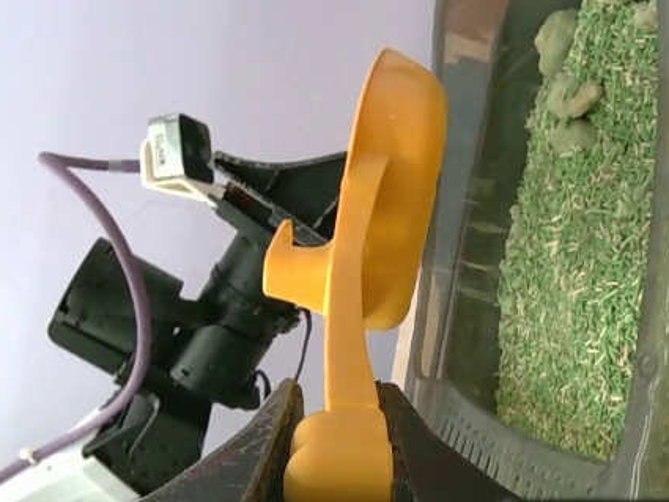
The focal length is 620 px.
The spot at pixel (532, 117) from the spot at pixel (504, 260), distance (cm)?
The vector from the spot at pixel (532, 117) to the spot at pixel (504, 260) has a length of 9.2 centimetres.
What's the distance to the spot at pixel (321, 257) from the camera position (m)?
Measured from the camera, the spot at pixel (321, 257) is 0.179 metres away.
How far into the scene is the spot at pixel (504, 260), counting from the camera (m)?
The z-distance from the camera to the spot at pixel (504, 260) is 0.394 metres.
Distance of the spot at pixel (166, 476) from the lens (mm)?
Seen from the camera, the spot at pixel (166, 476) lies at a depth of 404 millimetres.
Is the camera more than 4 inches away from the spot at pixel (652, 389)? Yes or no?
yes
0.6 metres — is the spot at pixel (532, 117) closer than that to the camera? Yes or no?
yes
